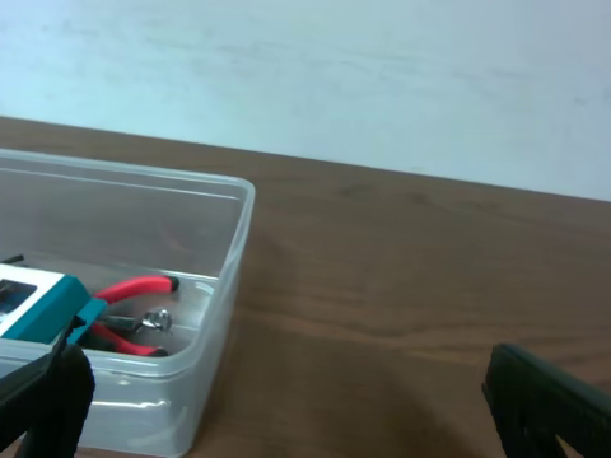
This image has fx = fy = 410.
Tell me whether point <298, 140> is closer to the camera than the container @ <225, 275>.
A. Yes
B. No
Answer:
B
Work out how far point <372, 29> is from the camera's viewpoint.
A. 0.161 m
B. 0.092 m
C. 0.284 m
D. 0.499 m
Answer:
D
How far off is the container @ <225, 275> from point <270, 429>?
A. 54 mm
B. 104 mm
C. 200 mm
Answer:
B
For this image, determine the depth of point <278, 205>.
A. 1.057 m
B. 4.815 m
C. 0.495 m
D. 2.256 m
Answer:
C
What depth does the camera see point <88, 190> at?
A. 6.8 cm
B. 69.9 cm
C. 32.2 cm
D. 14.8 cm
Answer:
C
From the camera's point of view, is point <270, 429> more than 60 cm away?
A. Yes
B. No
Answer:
B
